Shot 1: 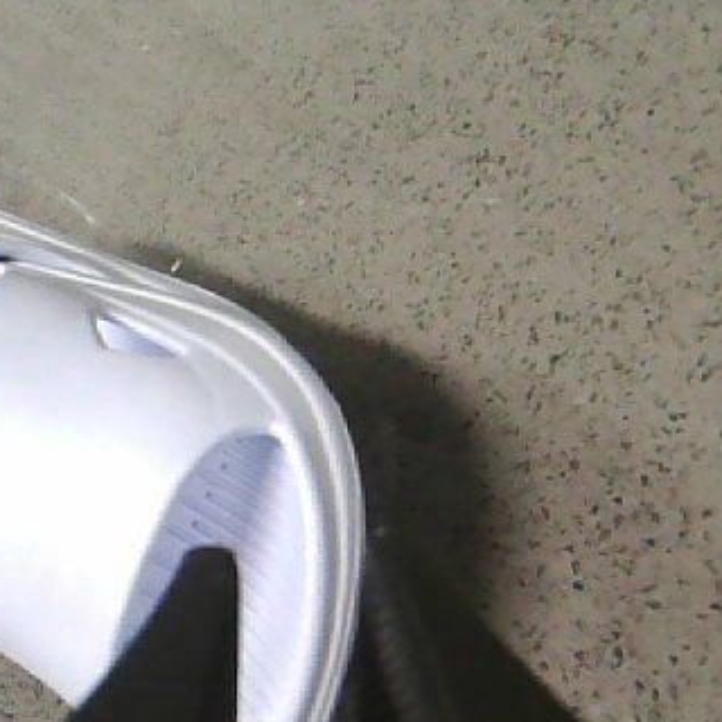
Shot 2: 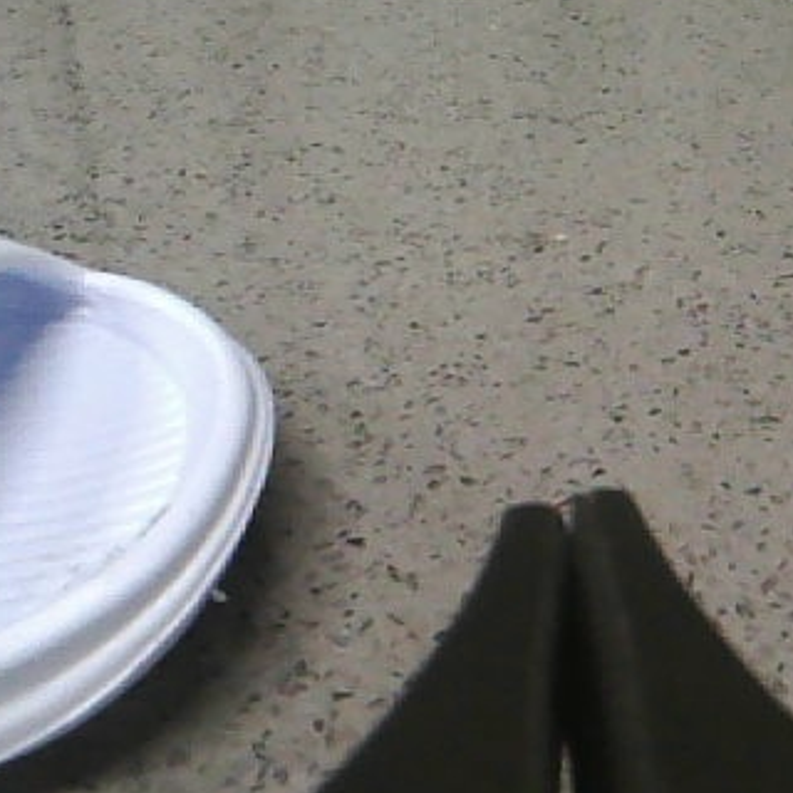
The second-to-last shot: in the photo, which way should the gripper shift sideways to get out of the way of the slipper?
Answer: right
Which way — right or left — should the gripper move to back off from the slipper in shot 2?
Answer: right
